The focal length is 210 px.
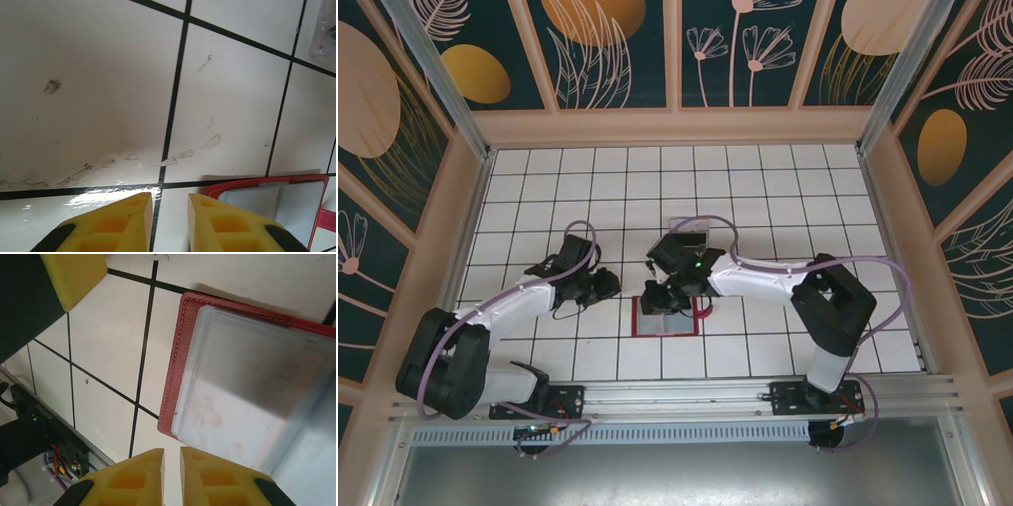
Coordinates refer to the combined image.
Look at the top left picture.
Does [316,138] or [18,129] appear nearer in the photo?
[18,129]

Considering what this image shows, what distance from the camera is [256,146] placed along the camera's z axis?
0.162 meters

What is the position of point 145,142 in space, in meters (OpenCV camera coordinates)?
(-0.012, 0.009, 0.118)

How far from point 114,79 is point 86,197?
0.063m

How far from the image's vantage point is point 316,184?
19.5 centimetres

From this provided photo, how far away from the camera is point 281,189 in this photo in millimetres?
176

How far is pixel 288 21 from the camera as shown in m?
0.153

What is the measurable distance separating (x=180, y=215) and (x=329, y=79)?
183mm

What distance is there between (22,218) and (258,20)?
0.180 m

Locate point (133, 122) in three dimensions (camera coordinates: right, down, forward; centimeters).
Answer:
(-1.8, -0.3, 11.3)

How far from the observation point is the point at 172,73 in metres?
0.118

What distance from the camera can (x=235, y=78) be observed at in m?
0.140

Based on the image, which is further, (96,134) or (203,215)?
(96,134)

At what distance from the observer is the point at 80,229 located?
0.061 meters

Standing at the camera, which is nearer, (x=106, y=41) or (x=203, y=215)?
(x=203, y=215)

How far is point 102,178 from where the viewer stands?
0.363 feet

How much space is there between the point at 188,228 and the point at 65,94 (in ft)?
0.382

